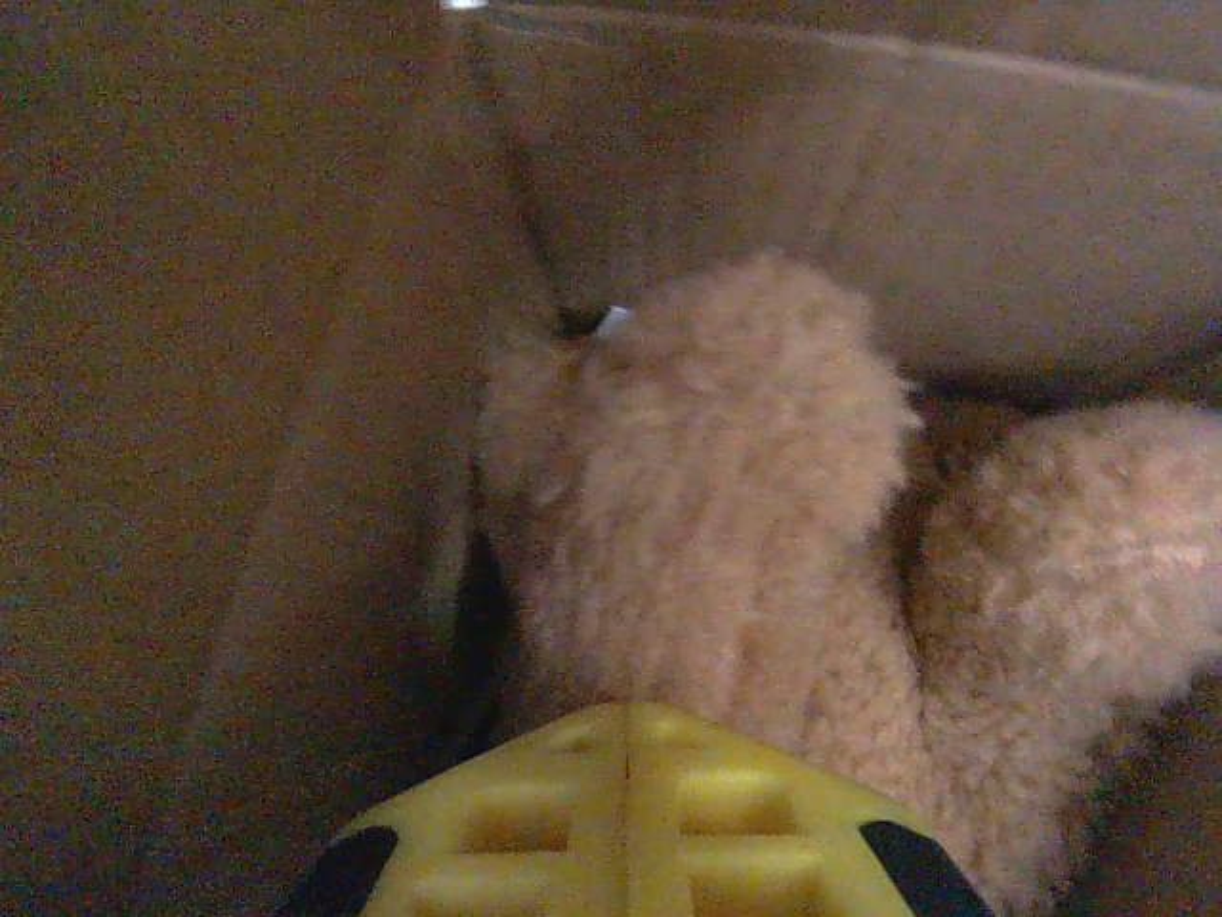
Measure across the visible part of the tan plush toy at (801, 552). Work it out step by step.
Real size ≈ 11.0 cm
Edges: (483, 437), (1182, 690)
Size in the image = √((1182 - 483)² + (690 - 437)²) = 743 px
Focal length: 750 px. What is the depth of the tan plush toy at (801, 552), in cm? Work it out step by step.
Depth = focal length · real size / size in the image = 750 · 11.0 / 743 = 11.1 cm
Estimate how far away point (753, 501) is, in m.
0.096
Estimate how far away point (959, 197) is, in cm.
10.2
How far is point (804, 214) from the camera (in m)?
0.110
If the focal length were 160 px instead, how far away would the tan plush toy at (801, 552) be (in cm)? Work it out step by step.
Depth = focal length · real size / size in the image = 160 · 11.0 / 743 = 2.4 cm
